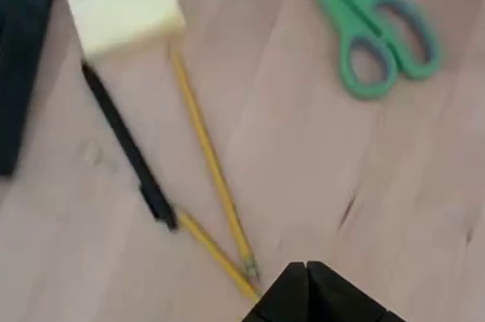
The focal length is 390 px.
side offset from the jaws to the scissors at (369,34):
7 centimeters to the right
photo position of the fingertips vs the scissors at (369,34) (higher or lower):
lower
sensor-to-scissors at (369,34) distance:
28 centimeters
